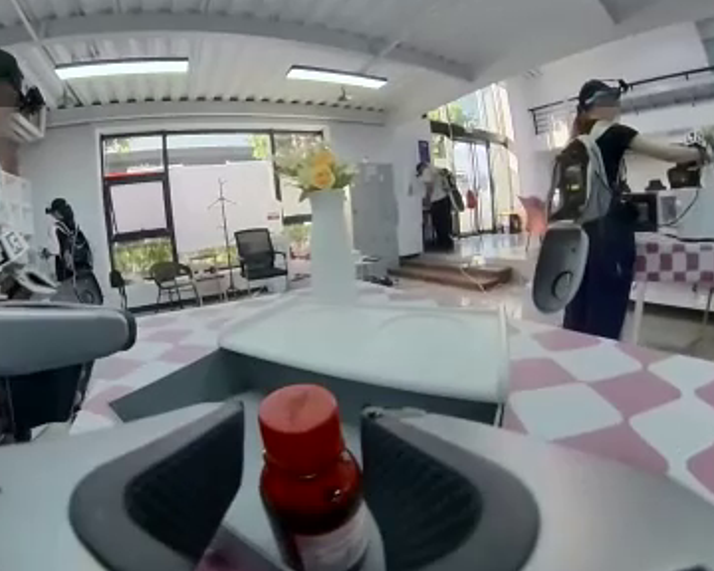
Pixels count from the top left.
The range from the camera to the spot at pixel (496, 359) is 0.7 ft.
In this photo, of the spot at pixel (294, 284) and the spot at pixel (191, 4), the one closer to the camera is the spot at pixel (191, 4).
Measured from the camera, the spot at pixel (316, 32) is 7.5 ft away.
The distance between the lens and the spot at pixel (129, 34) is 4.8 ft.
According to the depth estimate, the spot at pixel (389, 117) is 15.6 ft from the camera.
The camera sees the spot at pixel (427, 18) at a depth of 7.4 ft.
